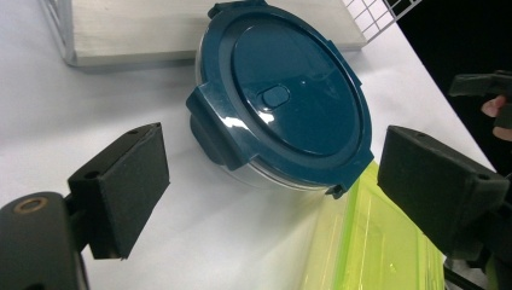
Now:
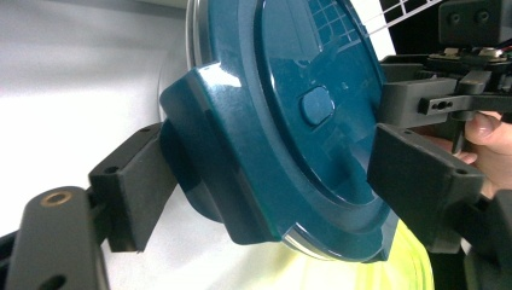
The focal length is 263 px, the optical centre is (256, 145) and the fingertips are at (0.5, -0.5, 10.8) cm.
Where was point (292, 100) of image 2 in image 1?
[255, 94]
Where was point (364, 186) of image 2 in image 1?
[323, 145]
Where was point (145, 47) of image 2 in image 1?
[184, 85]
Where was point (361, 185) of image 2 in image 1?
[321, 144]
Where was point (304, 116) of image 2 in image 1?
[265, 103]
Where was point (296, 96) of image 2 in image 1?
[258, 92]
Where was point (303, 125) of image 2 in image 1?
[264, 107]
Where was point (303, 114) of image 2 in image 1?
[264, 101]
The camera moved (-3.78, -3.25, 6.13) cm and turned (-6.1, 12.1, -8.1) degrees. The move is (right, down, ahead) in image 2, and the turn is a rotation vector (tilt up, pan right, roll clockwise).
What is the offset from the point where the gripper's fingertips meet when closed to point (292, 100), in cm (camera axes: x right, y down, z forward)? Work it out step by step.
Same point in image 1: (255, 94)
Lens distortion: small
Corrected for the turn = (255, 94) rotated by (6.1, -12.1, 8.1) degrees = (208, 59)
Shift in x = 208 - 292 = -84 px
Pixels from centre = 208 - 256 = -48 px
Depth = (focal length * move right - pixels from centre * move ahead) / shift = (263 * (-3.78) - (-48) * 6.13) / (-84) = (-994.14 - (-294.24)) / (-84) = -699.9 / (-84) = 8.3 cm
Right of the camera = (x - centre x) * depth / focal length = (292 - 256) * 8.3 / 263 = 1.1 cm
Down from the camera = (y - centre y) * depth / focal length = (100 - 145) * 8.3 / 263 = -1.4 cm
From the fingertips = (right, down, depth) - fingertips = (1.1, -1.4, 8.3) - (0.5, -0.5, 10.8) = (0.6, -0.9, -2.5) cm
Between the fingers? maybe
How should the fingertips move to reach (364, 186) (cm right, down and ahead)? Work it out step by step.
Same point in image 1: (323, 145)
Lens distortion: small
Corrected for the turn = (323, 145) rotated by (6.1, -12.1, 8.1) degrees = (268, 123)
Shift in x = 268 - 364 = -96 px
Pixels from centre = 268 - 256 = 12 px
Depth = (focal length * move right - pixels from centre * move ahead) / shift = (263 * (-3.78) - 12 * 6.13) / (-96) = (-994.14 - 73.56) / (-96) = -1067.7 / (-96) = 11.1 cm
Right of the camera = (x - centre x) * depth / focal length = (364 - 256) * 11.1 / 263 = 4.6 cm
Down from the camera = (y - centre y) * depth / focal length = (186 - 145) * 11.1 / 263 = 1.7 cm
From the fingertips = (right, down, depth) - fingertips = (4.6, 1.7, 11.1) - (0.5, -0.5, 10.8) = (4.1, 2.2, 0.3) cm
Between the fingers? no
